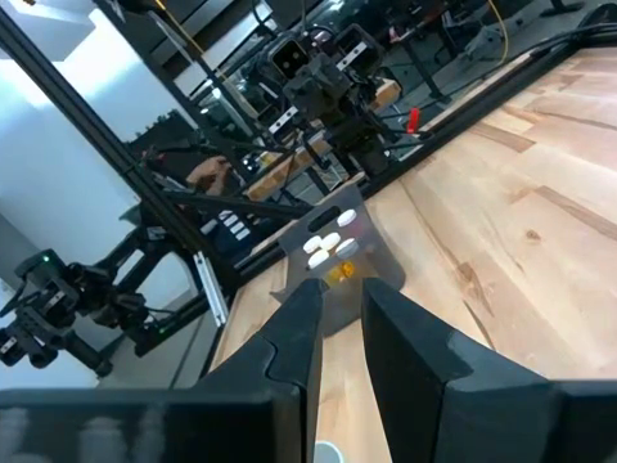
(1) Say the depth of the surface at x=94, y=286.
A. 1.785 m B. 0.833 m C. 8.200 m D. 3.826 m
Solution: B
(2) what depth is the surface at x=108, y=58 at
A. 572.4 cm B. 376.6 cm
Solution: B
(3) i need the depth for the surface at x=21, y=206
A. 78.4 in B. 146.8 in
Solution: B
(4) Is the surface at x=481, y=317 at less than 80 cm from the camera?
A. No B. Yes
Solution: B
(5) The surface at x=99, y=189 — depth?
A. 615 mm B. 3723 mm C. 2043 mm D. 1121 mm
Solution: B
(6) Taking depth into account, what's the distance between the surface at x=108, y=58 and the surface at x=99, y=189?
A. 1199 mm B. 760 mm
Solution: A
